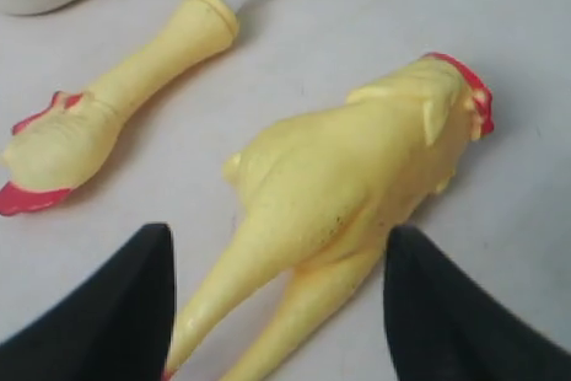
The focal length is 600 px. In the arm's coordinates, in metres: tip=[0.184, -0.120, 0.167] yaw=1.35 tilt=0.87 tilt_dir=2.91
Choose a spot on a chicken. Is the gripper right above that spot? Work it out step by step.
Chicken: pixel (328, 178)
Going straight down, the gripper lands at: (271, 364)
Offset right in the picture ≈ 0.020 m
Offset up in the picture ≈ 0.060 m
Picture right, in the arm's axes = (cos(yaw), sin(yaw)) = (cos(1.35), sin(1.35)) = (0.219, 0.976)
Picture up, in the arm's axes = (-sin(yaw), cos(yaw)) = (-0.976, 0.219)
Move = offset right · picture right + offset up · picture up = 0.020 · (0.219, 0.976) + 0.060 · (-0.976, 0.219) = (-0.054, 0.033) m
Target = tip + move = (0.184, -0.120) + (-0.054, 0.033) = (0.130, -0.087) m
Distance to move = √((-0.054)² + 0.033²) = 0.063 m
Lined up (within 0.02 m)? 0.063 ≥ 0.02, so no
